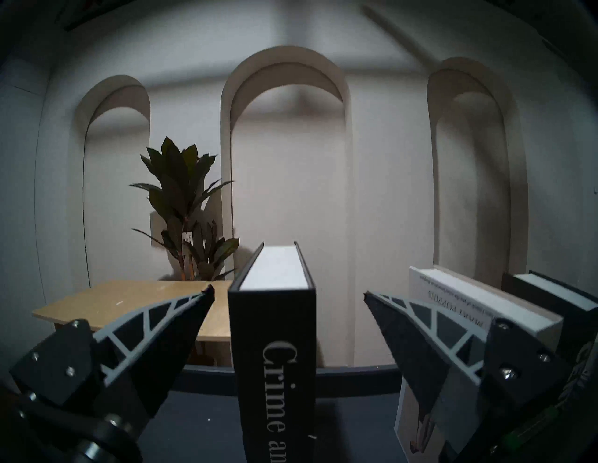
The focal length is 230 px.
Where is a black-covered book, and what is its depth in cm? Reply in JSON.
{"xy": [272, 291], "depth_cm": 9.8}
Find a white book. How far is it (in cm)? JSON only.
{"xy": [476, 301], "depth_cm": 14.3}
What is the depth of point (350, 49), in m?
1.274
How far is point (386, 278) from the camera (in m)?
1.349
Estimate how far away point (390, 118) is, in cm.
129.3
